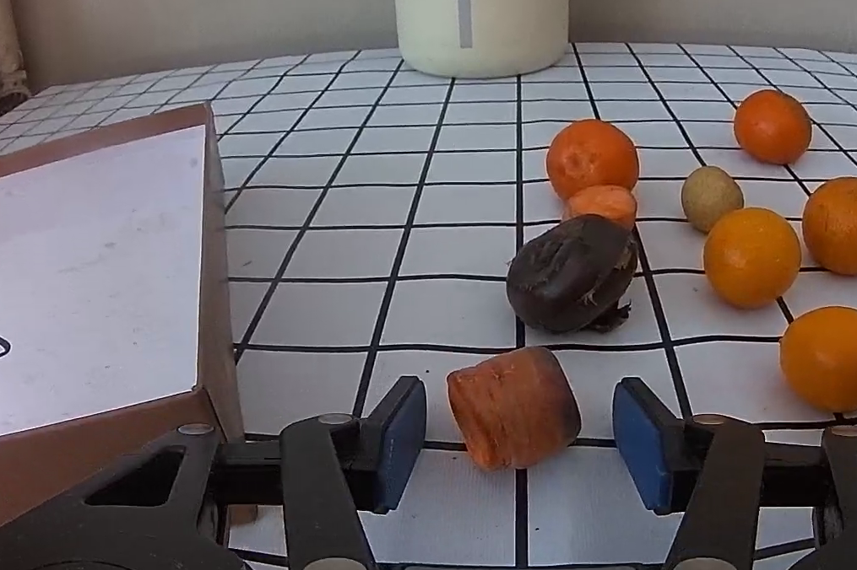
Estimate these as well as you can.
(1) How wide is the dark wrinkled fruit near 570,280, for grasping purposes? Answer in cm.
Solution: 3.9 cm
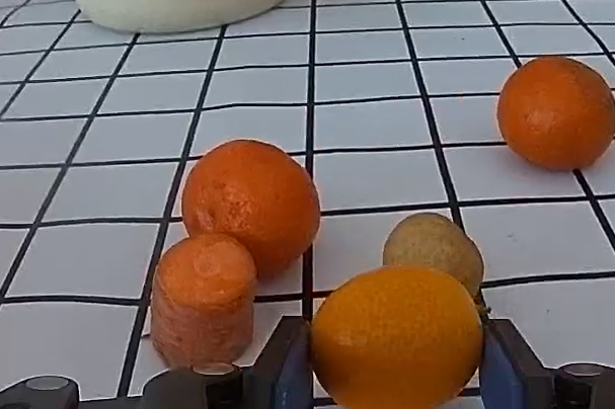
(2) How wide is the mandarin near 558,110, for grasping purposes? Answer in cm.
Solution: 4.1 cm
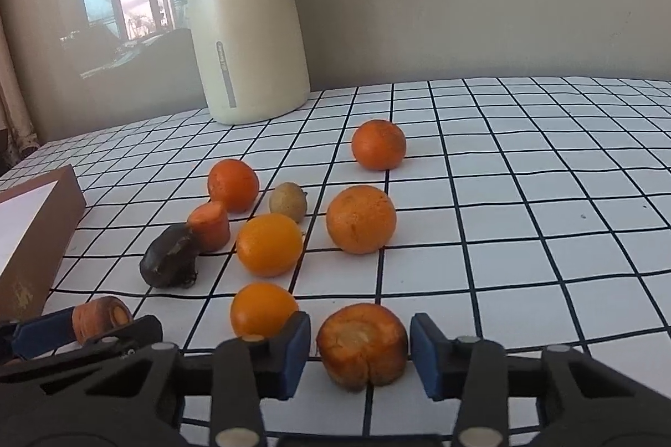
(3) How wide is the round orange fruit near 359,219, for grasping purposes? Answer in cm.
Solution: 3.8 cm
